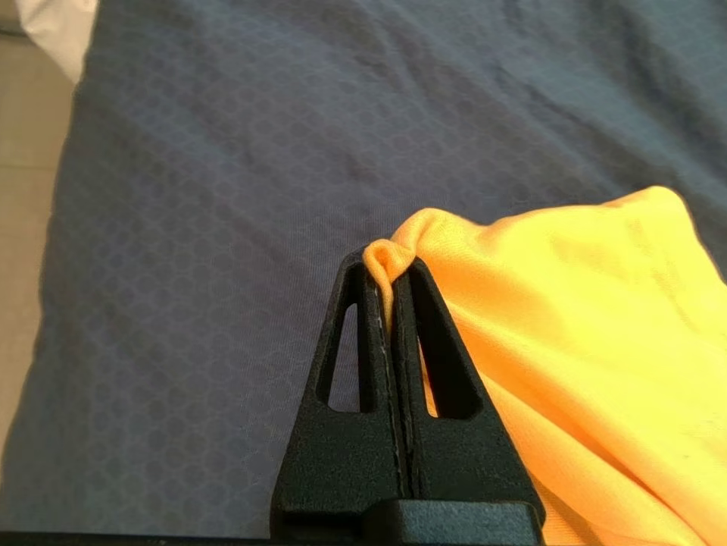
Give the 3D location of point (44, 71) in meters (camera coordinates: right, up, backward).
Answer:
(-0.505, 0.318, -0.750)

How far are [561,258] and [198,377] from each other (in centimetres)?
11.3

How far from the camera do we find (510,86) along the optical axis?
0.589ft

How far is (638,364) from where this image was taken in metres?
0.145

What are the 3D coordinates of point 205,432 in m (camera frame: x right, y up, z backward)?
(-0.043, -0.043, -0.131)

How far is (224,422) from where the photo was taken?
0.132 metres

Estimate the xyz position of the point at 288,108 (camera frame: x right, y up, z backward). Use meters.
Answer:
(-0.026, 0.055, -0.165)

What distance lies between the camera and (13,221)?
0.685m

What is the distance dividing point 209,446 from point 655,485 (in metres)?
0.118

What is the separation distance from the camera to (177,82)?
16.4cm

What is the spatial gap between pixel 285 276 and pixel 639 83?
0.150m

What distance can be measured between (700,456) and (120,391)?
15.9 centimetres

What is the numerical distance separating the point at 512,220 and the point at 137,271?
11.3 centimetres

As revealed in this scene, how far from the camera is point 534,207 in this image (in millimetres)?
166

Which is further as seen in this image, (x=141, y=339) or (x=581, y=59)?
(x=581, y=59)

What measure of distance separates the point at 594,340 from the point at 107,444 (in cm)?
13.9

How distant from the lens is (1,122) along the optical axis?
72.0 cm

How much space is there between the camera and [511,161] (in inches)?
6.68

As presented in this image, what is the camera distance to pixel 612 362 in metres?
0.144
